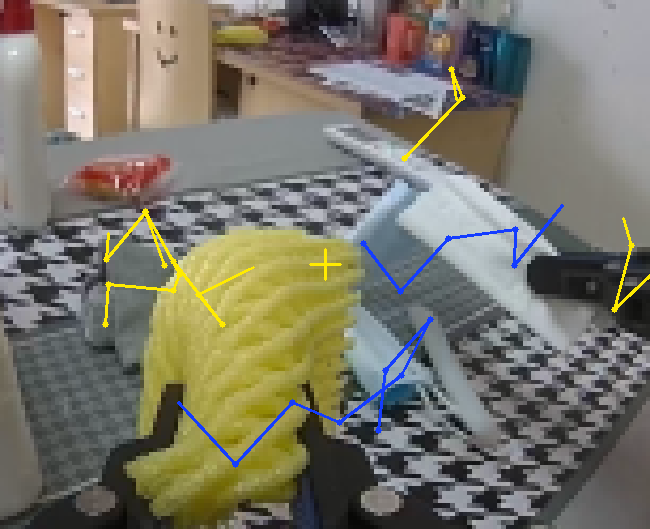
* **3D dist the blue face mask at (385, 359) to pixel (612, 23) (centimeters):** 108.6
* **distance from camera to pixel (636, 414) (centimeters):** 30.8
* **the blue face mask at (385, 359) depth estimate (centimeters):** 29.4
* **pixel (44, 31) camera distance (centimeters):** 212.4
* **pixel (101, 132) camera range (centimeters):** 181.0
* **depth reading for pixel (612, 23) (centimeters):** 97.9
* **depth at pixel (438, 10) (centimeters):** 121.2
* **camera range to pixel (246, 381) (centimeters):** 9.4
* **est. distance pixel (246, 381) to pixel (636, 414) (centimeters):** 32.2
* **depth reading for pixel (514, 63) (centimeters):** 114.2
